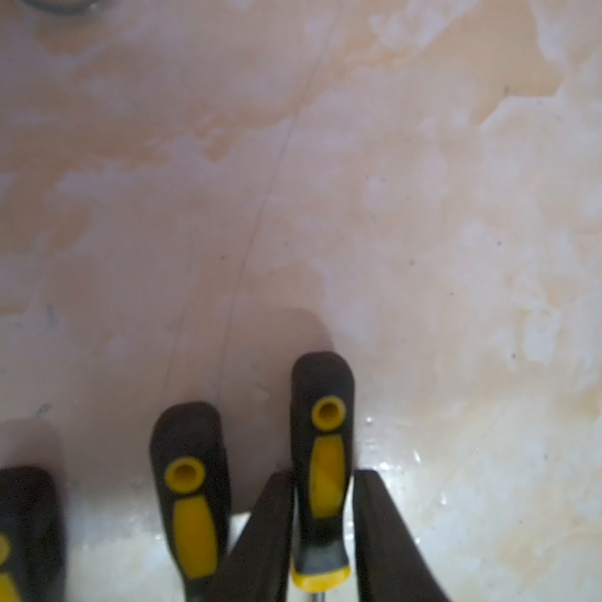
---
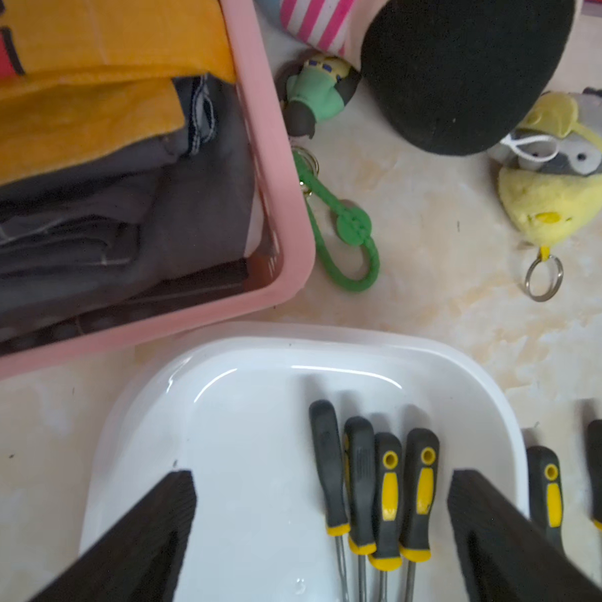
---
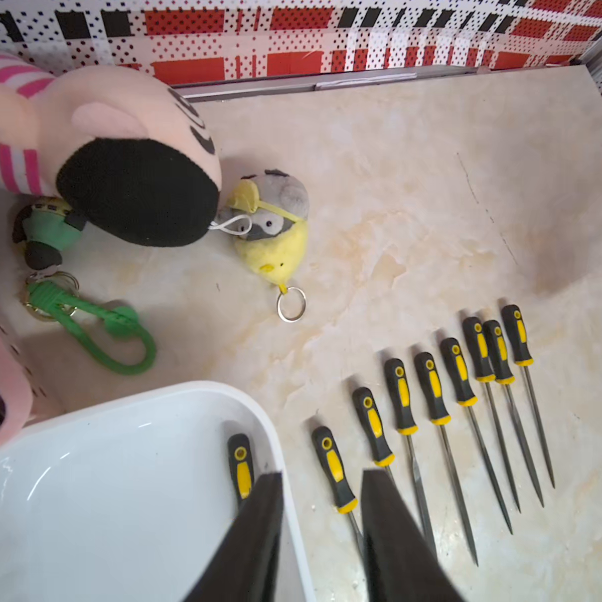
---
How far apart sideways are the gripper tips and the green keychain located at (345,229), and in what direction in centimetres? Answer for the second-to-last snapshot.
Right by 1.6 cm
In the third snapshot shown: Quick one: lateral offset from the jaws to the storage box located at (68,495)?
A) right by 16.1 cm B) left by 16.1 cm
B
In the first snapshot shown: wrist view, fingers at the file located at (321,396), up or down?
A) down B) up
B
